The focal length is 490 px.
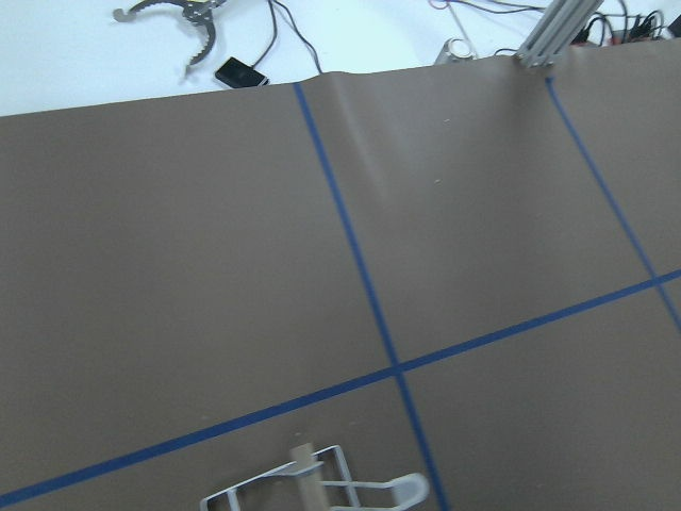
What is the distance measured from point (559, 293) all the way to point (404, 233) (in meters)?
0.208

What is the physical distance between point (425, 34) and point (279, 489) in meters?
0.849

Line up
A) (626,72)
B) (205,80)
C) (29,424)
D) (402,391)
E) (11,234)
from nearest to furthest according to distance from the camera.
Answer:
(29,424)
(11,234)
(402,391)
(205,80)
(626,72)

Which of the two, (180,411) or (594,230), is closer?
(180,411)

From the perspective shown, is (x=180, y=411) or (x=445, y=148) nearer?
(x=180, y=411)

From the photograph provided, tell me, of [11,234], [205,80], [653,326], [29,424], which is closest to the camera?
[29,424]

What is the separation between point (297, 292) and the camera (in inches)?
22.73

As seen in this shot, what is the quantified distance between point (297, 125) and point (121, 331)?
1.159 ft

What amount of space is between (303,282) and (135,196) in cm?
21.0

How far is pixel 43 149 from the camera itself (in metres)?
0.519

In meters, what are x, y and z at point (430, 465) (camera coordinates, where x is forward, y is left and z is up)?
(0.524, -0.095, -0.221)

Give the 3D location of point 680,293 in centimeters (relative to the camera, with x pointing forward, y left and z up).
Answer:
(65.8, -45.4, -4.8)

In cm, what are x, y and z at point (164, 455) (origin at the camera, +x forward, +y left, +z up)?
(45.6, 16.3, -18.3)

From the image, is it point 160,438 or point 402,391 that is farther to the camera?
point 402,391

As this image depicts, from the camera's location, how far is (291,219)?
2.008 feet

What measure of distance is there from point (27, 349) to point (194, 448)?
17.7 cm

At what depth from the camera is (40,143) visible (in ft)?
1.710

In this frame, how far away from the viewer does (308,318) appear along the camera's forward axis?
570mm

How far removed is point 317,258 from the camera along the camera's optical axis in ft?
1.997

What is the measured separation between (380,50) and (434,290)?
1.695ft

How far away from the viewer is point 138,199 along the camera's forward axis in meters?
0.540

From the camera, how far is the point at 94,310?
1.576 feet

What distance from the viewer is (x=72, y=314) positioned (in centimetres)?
47.2
